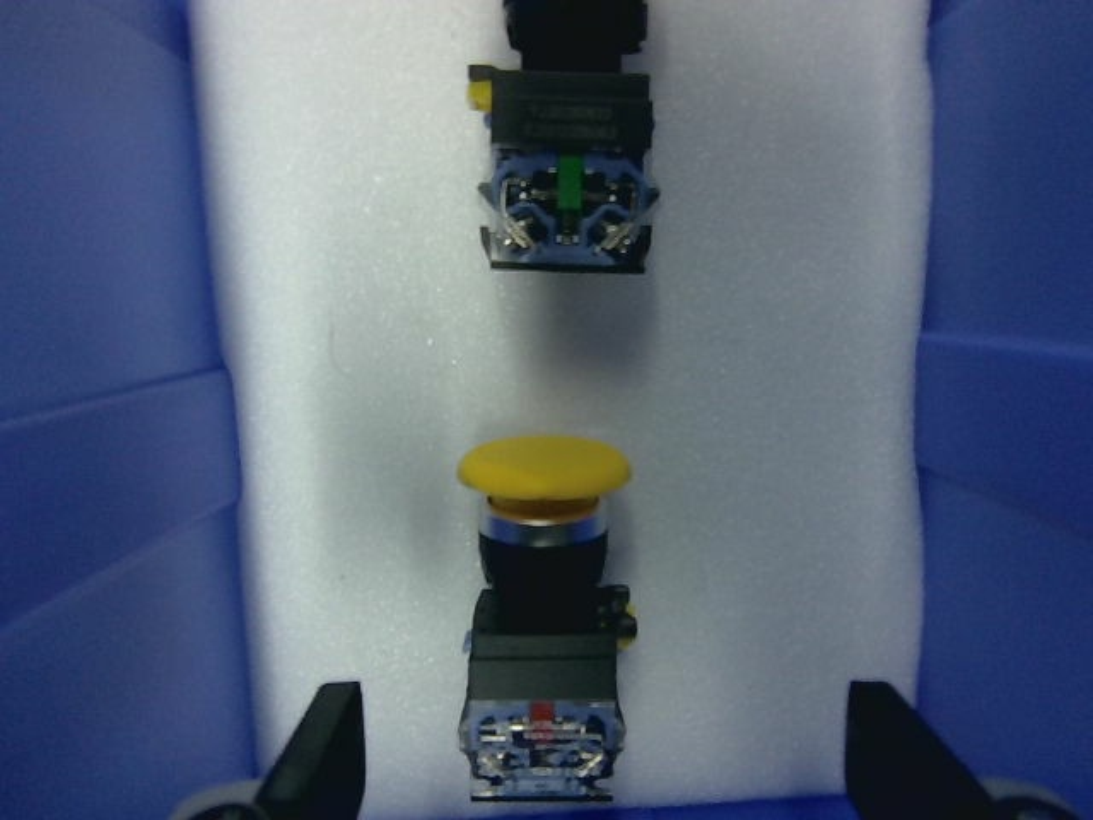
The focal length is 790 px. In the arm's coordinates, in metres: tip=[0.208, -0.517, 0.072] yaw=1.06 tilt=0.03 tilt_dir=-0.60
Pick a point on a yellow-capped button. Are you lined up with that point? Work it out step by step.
Yellow-capped button: at (530, 468)
Going straight down, the gripper lands at: (606, 659)
Gap right in the picture ~ -0.017 m
Gap up in the picture ~ 0.042 m
Picture right, in the arm's axes = (cos(yaw), sin(yaw)) = (cos(1.06), sin(1.06)) = (0.489, 0.872)
Picture up, in the arm's axes = (-sin(yaw), cos(yaw)) = (-0.872, 0.489)
Move = gap right * picture right + gap up * picture up = -0.017 * (0.489, 0.872) + 0.042 * (-0.872, 0.489) = (-0.045, 0.006) m
Goal = tip + move = (0.208, -0.517) + (-0.045, 0.006) = (0.163, -0.511) m
Distance to move = sqrt((-0.045)**2 + 0.006**2) = 0.045 m
Lined up (within 0.02 m)? 0.045 >= 0.02, so no
